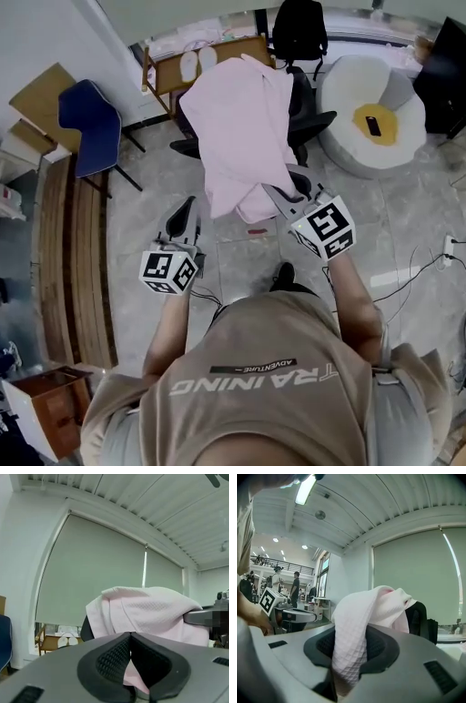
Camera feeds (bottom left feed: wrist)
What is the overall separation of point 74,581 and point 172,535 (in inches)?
95.21

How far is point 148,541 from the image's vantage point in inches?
74.81

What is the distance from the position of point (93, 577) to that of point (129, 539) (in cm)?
115.9

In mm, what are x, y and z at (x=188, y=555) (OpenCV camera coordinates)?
(2427, -1126, 2396)

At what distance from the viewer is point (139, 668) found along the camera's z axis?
7.9 centimetres

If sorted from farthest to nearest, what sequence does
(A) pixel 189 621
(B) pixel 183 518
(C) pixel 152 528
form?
(C) pixel 152 528 → (B) pixel 183 518 → (A) pixel 189 621

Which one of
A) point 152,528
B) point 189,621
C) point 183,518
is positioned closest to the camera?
point 189,621

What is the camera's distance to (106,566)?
159.4cm

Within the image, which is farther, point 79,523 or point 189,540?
point 189,540

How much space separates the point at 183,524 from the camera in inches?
56.02

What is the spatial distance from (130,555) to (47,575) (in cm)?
148.2

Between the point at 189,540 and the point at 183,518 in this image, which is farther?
the point at 189,540

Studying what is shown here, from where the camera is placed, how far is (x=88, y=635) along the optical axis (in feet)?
0.985

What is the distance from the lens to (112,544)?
1.665 meters

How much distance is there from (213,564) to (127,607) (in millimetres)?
4175

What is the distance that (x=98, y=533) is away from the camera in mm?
1571

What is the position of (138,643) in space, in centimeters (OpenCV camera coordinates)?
(2.4, 5.9, 9.0)

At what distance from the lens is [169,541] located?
2024 mm

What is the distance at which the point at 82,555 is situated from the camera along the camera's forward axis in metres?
1.439

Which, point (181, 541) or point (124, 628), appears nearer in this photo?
point (124, 628)

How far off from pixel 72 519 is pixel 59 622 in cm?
169.0

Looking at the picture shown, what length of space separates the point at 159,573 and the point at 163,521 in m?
1.218

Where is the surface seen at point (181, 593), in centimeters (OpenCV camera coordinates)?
(212.1, 17.0, 248.7)
